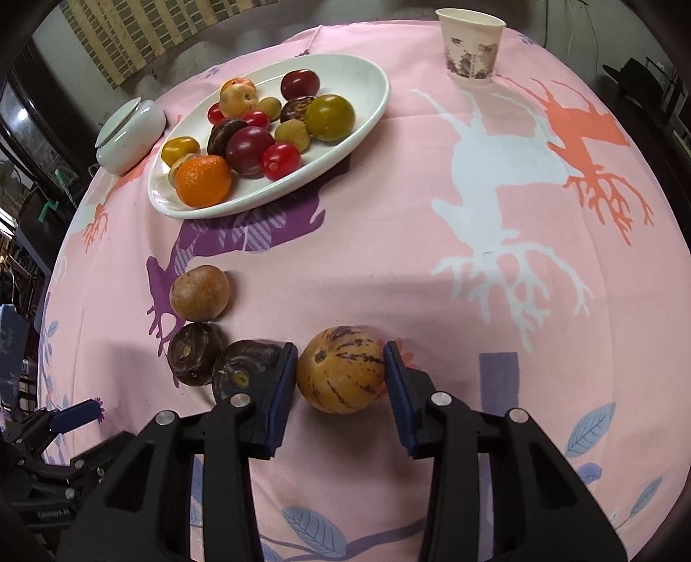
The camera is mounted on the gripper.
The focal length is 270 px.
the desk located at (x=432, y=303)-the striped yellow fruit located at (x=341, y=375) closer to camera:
the striped yellow fruit
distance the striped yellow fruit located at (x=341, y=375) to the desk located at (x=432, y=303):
6.8 cm
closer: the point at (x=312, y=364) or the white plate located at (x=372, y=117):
the point at (x=312, y=364)
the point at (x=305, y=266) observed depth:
16.6 cm
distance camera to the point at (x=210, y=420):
6.4 cm
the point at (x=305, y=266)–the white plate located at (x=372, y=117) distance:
11.3 cm
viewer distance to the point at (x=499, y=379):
11.8 cm
